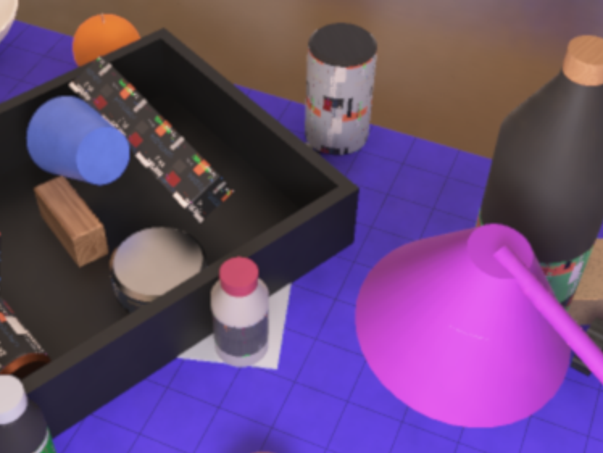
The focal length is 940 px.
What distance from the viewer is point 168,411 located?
0.768 metres

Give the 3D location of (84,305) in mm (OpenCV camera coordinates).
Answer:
(-192, 70, 833)

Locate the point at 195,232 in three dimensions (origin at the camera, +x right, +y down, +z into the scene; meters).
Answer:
(-0.100, 0.006, 0.893)

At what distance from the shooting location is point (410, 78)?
117.3 centimetres

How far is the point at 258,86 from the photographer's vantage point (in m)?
1.285

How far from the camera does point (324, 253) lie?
0.868 metres

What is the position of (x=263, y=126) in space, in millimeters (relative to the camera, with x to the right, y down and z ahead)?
(-36, -94, 894)

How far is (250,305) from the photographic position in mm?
744

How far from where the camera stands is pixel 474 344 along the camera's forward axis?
575 millimetres

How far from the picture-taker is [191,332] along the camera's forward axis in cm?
79.3

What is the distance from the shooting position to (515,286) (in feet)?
1.839

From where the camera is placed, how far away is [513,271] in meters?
0.559
